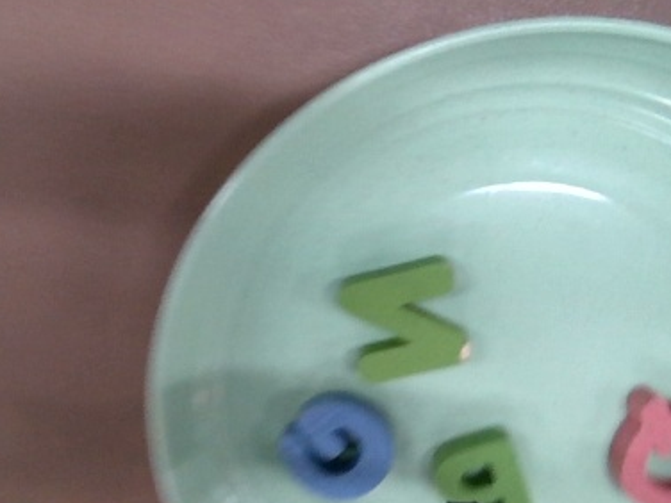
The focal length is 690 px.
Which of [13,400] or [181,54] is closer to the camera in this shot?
[181,54]

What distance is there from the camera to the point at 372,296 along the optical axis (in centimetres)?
18.6

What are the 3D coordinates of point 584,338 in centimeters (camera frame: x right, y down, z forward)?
(6.9, 2.4, 19.5)

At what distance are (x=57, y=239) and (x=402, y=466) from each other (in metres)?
0.120

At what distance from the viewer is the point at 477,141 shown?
0.183 m

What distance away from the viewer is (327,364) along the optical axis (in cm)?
19.7

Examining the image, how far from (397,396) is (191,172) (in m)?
0.086

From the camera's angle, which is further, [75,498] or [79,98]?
[75,498]

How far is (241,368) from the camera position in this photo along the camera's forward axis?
0.633 ft

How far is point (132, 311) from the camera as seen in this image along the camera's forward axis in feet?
0.650

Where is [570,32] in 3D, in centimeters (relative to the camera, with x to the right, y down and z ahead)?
(5.2, -4.9, 15.8)

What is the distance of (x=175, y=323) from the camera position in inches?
6.94

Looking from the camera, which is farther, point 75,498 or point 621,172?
point 75,498

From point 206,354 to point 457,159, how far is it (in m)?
0.085

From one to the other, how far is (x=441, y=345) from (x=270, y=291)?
0.049 metres

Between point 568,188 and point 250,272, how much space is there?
3.42 inches

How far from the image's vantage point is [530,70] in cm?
17.1

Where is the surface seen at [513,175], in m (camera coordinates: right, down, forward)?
(0.046, -0.020, 0.185)

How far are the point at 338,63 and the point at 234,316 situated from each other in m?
0.073

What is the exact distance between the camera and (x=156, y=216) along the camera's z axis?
192 mm

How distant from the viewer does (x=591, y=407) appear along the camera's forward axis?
0.655 ft
